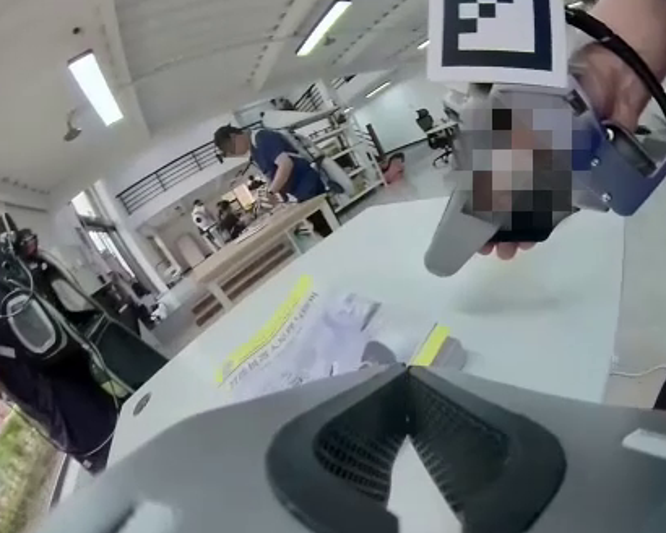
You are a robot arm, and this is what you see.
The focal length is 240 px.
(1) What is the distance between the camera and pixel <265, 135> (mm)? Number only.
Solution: 1743
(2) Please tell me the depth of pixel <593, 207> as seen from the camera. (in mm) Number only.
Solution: 84
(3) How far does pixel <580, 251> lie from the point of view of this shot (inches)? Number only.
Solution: 6.0
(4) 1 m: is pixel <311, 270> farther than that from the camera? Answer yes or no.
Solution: no
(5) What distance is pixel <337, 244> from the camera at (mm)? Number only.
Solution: 564
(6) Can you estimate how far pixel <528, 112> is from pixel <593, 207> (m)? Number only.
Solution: 0.069
